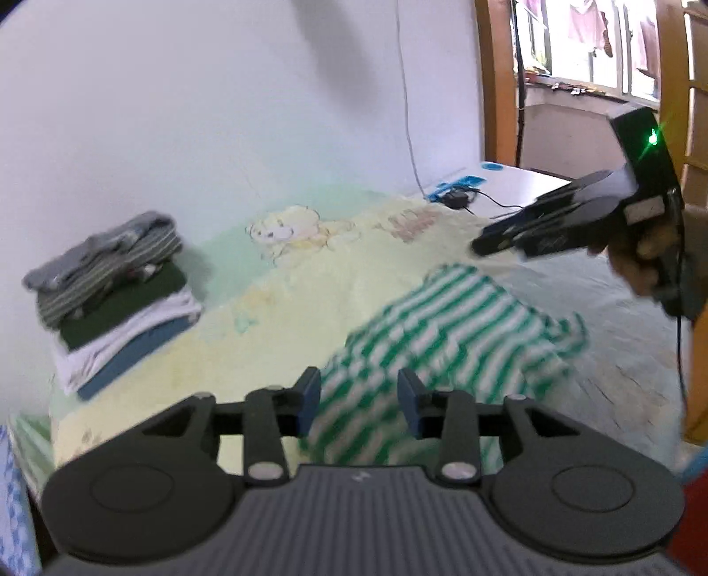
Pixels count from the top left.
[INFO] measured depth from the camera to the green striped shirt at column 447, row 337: 25 cm.
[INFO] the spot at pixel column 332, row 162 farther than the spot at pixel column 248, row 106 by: 21 cm.
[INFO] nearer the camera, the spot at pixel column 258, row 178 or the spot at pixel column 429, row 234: The spot at pixel column 429, row 234.
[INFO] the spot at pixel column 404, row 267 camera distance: 46 cm.
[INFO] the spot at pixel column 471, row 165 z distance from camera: 124 cm.
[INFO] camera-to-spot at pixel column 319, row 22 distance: 58 cm.
